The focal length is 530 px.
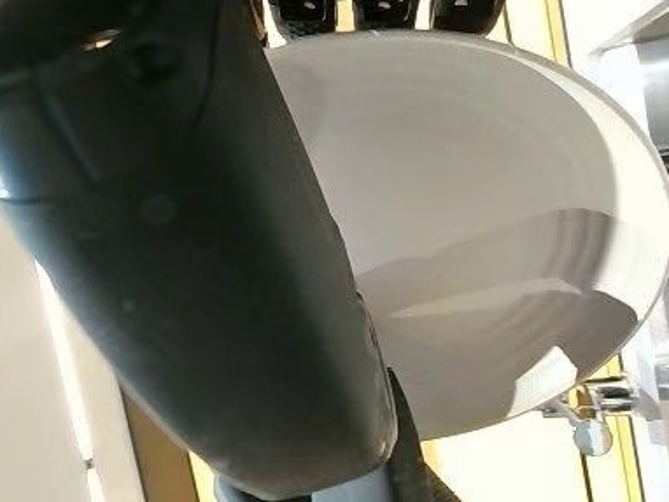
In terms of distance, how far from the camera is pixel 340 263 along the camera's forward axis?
0.077 metres

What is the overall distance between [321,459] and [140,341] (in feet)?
0.124

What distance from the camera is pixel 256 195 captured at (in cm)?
6.0

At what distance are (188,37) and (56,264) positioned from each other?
0.097 feet

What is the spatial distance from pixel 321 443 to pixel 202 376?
24 mm

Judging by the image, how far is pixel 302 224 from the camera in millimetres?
67

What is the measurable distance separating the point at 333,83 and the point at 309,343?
0.084 m

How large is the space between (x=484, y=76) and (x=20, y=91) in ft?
0.383

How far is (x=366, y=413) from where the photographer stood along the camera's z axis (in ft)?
0.289

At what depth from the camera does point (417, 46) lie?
0.430 feet

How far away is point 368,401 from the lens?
87mm

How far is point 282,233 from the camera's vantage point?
0.065 metres

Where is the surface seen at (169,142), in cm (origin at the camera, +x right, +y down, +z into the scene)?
(-1.7, -1.1, 5.3)

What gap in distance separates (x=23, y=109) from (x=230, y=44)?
20 millimetres

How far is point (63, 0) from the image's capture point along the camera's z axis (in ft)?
0.157

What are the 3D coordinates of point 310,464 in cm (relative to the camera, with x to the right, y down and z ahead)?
(-0.4, 3.5, 8.9)

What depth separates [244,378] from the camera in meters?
0.075

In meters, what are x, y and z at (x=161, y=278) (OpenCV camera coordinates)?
(-0.020, 0.003, 0.062)
